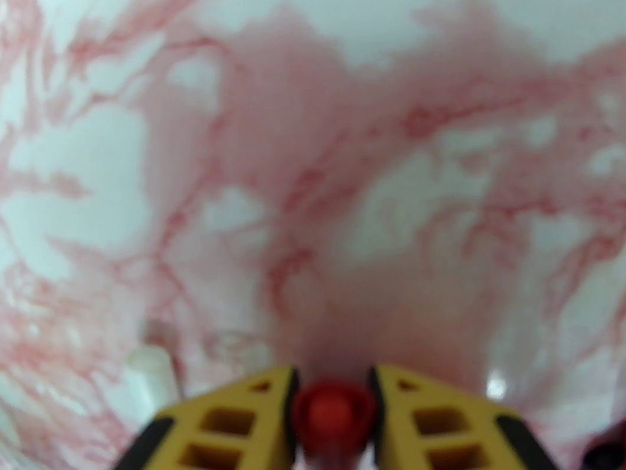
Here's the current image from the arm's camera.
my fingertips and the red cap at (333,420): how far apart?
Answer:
About 0.020 m
